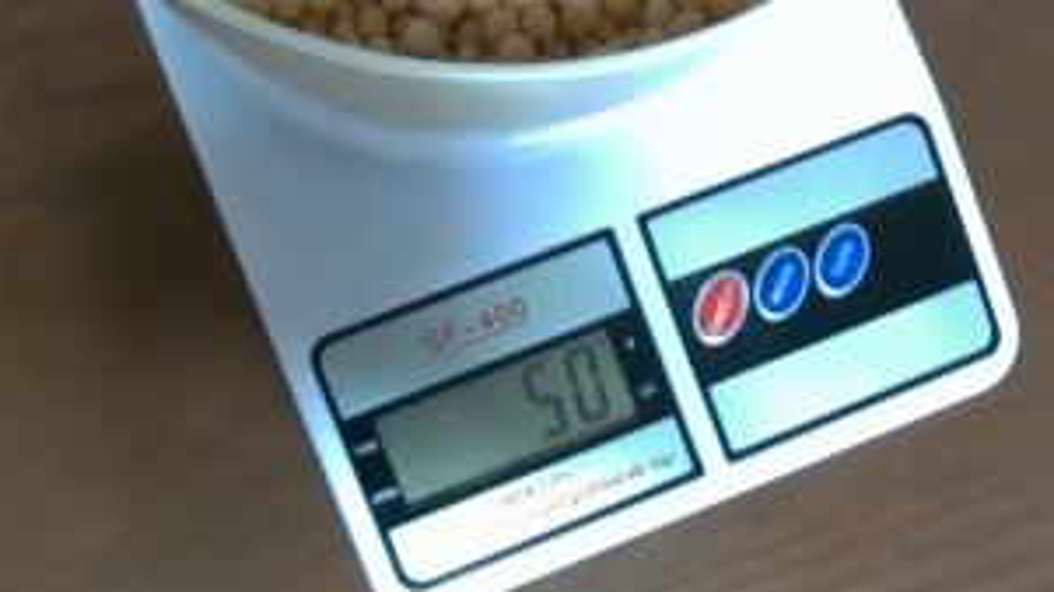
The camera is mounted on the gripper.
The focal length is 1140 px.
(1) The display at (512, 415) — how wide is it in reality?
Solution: 2.0 centimetres
